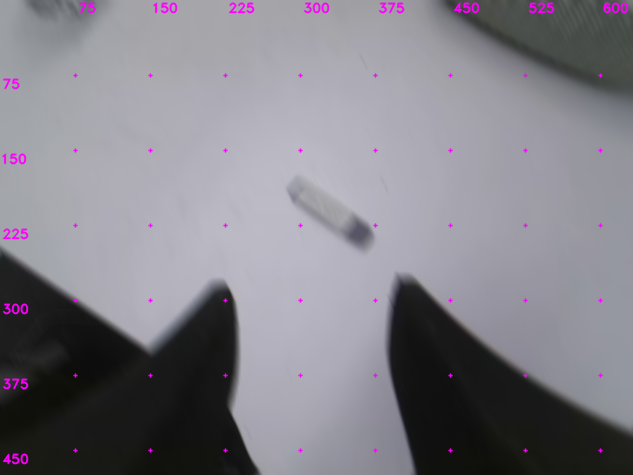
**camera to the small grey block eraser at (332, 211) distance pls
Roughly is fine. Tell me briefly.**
I'd estimate 33 centimeters.

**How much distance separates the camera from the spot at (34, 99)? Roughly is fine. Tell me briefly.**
Maybe 36 centimeters.

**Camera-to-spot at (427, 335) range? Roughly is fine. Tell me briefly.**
Around 9 centimeters.

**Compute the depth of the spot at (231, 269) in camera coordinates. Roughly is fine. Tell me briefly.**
Roughly 33 centimeters from the viewpoint.

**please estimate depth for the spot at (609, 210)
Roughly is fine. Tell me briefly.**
It's 34 centimeters away.

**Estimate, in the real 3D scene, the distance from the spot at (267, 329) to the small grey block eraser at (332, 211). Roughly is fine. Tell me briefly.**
Close to 9 centimeters.

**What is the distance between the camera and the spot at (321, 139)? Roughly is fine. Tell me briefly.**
It's roughly 35 centimeters from the lens.

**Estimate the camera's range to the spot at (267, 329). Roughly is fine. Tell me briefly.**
The camera is 33 centimeters from the spot at (267, 329).

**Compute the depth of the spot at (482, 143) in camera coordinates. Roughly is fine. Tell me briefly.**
Roughly 35 centimeters.

